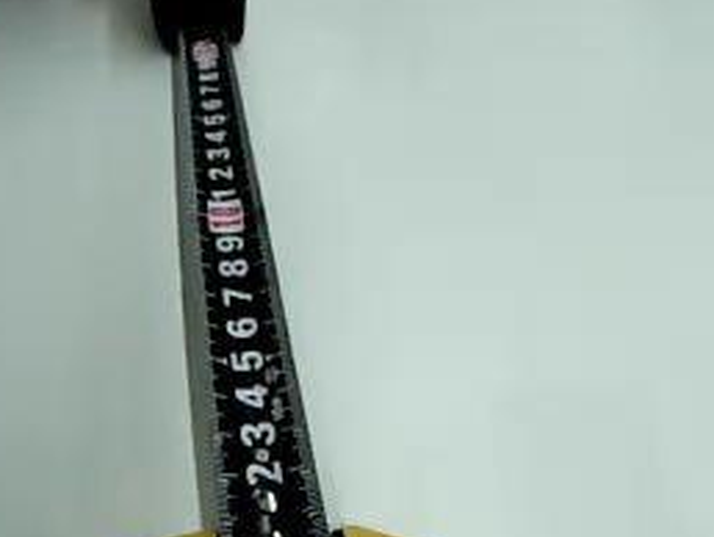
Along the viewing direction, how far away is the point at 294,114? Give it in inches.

8.7 inches.

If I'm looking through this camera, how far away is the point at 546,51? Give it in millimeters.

266 millimeters.

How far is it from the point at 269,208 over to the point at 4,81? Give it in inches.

6.3 inches.

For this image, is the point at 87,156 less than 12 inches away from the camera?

Yes.

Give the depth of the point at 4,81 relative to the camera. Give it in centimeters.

23.3 centimeters.

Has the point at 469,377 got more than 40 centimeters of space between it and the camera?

No.

